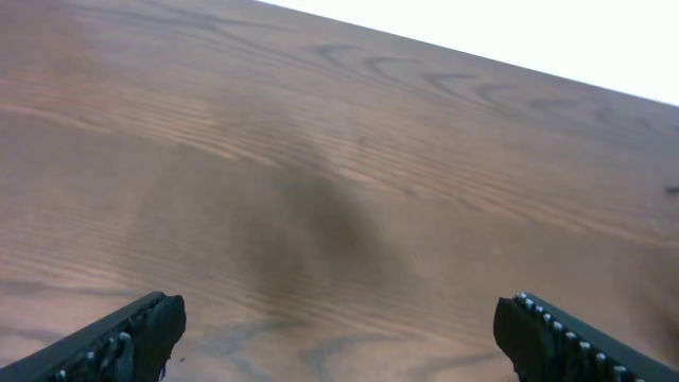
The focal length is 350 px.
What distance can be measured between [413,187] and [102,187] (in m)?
0.383

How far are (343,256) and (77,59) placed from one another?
1.523ft

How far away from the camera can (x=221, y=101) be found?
1.607 ft

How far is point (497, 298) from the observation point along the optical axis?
41.3cm

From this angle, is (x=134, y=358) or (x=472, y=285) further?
(x=472, y=285)

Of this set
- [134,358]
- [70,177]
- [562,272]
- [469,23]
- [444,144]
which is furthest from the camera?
[469,23]

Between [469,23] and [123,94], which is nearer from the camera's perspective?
[123,94]

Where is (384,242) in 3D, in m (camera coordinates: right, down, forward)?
(0.052, 0.063, 0.424)

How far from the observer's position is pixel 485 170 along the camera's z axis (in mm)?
513

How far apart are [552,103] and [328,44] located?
0.420m

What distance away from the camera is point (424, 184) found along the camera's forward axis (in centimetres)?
47.9

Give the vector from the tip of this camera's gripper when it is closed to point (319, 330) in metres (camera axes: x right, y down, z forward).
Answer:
(-0.022, 0.112, 0.264)

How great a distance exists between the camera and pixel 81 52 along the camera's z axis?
0.490 m

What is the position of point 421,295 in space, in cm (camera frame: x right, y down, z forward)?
(9.2, 12.0, 39.8)

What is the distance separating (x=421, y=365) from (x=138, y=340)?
1.123 ft

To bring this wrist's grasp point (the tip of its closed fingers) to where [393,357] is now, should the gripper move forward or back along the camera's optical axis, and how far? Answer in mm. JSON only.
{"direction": "forward", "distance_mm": 264}

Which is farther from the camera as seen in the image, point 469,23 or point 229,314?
point 469,23

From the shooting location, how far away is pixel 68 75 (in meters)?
0.465

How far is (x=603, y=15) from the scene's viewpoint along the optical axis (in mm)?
570

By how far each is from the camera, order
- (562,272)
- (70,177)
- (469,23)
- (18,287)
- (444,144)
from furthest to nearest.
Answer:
(469,23) → (444,144) → (562,272) → (70,177) → (18,287)

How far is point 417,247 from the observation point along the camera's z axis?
429mm

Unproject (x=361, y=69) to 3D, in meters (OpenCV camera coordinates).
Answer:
(0.032, -0.204, 0.577)

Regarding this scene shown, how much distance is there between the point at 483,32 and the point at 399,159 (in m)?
0.324

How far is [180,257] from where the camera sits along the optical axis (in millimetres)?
372

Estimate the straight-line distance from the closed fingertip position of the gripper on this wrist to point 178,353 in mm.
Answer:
303

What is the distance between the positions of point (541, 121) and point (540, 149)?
0.068 m

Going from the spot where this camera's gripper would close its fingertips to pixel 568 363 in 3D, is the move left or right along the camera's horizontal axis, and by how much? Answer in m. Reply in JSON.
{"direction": "right", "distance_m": 0.049}
